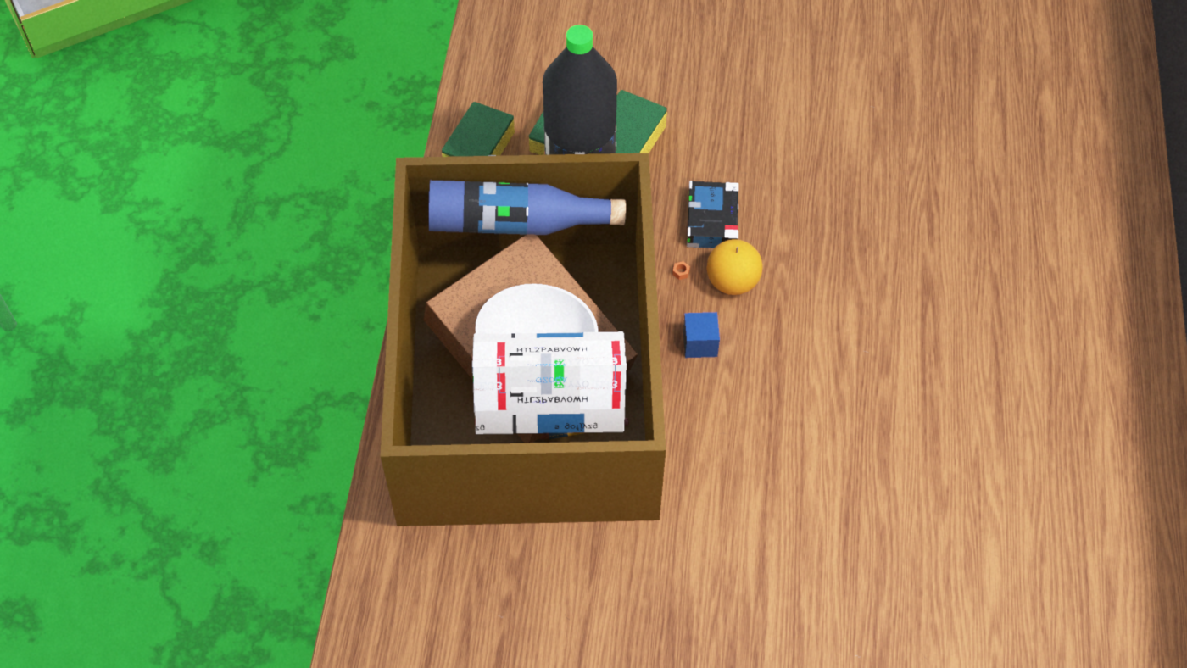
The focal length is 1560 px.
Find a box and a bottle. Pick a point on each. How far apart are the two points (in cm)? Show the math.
Box: at (712, 214), depth ≈ 199.0 cm
Bottle: at (515, 208), depth ≈ 182.7 cm
Offset in the image plane ≈ 24.3 cm
Depth offset = 199.0 - 182.7 = 16.3 cm
Total distance = √(offset in the image plane² + depth offset²) = √(24.3² + 16.3²) = 29.3 cm
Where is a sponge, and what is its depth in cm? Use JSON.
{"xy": [480, 132], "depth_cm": 204.9}
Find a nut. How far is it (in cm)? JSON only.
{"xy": [681, 266], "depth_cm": 197.2}
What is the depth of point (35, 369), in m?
2.912
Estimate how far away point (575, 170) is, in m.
1.865
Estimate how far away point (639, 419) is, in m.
1.856
